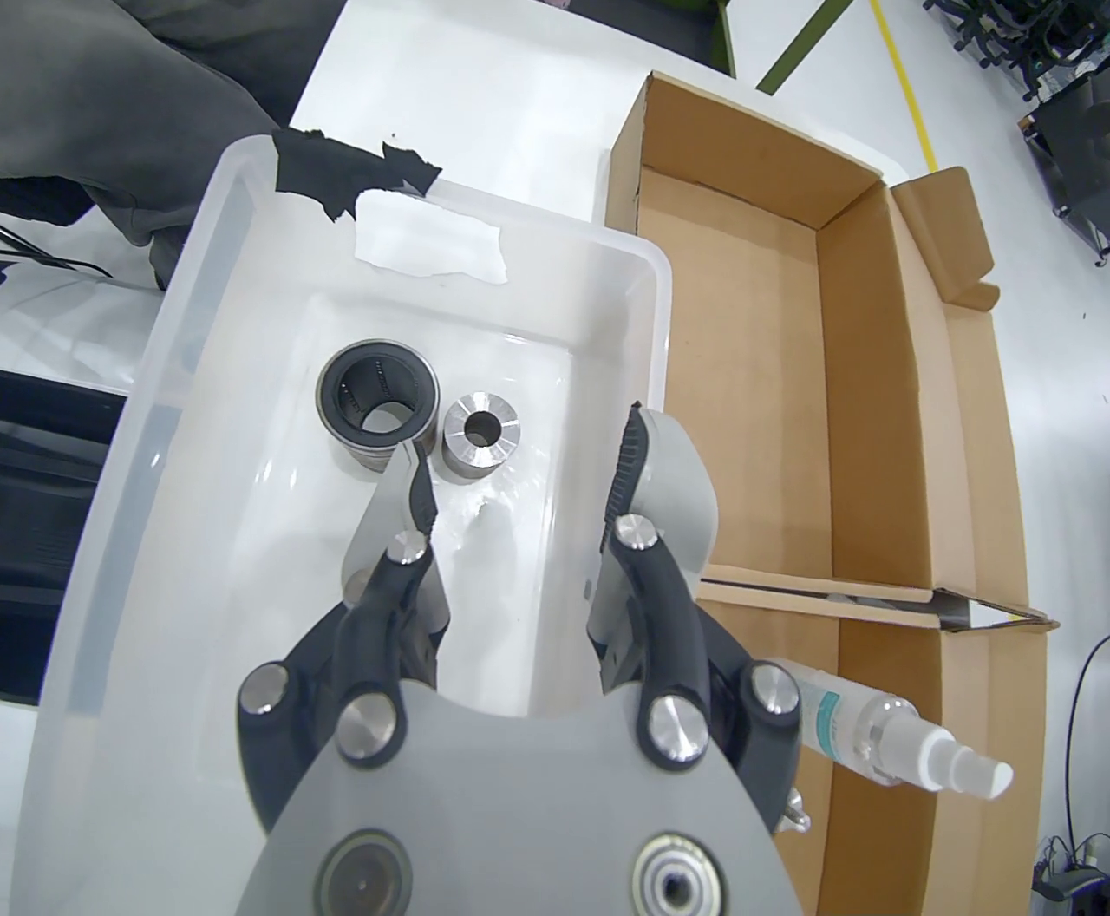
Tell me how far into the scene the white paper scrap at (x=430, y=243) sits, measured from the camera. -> 20.6 centimetres.
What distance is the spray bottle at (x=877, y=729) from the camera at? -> 17.2 centimetres.
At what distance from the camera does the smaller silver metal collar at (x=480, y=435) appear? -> 22.5 centimetres.
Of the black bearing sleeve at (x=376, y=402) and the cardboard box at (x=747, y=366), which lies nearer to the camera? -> The black bearing sleeve.
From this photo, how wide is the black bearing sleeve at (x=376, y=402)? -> 5.4 centimetres.
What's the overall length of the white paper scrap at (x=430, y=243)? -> 7.2 centimetres.
